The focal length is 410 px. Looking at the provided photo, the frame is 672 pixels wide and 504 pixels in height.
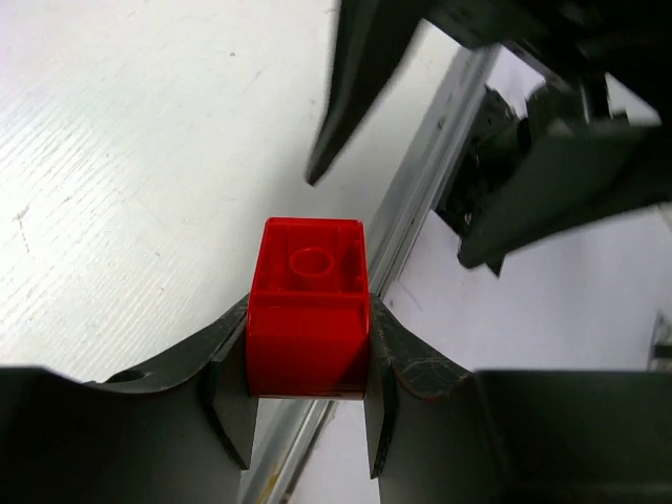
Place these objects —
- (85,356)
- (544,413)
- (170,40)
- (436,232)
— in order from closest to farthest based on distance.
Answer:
(544,413) < (85,356) < (170,40) < (436,232)

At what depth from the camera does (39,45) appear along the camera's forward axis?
0.26 m

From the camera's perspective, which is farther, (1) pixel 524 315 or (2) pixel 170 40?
(1) pixel 524 315

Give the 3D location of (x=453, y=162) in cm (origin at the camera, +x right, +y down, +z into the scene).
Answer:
(13.6, -10.2, 44.6)

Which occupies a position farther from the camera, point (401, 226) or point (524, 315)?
point (524, 315)

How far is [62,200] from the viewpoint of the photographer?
0.827 ft

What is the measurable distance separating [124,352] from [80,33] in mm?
213

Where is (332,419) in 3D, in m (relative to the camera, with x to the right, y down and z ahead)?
(0.003, 0.129, 0.325)

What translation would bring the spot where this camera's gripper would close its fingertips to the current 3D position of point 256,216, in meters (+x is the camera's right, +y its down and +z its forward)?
(-0.050, -0.047, 0.171)

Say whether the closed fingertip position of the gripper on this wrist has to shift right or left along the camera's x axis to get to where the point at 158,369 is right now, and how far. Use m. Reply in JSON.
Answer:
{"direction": "left", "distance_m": 0.027}

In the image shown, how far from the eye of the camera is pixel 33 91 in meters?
0.25

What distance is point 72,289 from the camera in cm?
24.8

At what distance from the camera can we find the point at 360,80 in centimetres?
12.7

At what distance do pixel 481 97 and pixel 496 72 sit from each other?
5.9 cm

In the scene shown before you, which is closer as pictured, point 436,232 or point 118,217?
point 118,217

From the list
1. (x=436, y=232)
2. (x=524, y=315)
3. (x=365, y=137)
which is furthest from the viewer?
(x=524, y=315)

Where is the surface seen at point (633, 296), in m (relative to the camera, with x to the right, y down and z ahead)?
(0.486, 0.065, 0.648)

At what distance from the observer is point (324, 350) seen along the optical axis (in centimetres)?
10.6

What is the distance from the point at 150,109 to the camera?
0.947ft

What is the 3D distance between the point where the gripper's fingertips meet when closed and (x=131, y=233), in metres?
0.18

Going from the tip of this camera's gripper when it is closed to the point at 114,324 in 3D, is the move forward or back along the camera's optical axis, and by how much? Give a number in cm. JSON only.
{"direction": "forward", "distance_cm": 10.8}

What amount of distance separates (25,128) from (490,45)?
0.26 m

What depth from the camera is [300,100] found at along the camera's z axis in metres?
0.36

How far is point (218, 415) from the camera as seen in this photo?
8.2cm

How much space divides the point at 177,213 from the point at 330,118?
0.588 ft

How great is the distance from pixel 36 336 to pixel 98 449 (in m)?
0.24

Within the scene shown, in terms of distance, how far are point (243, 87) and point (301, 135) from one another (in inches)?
2.40
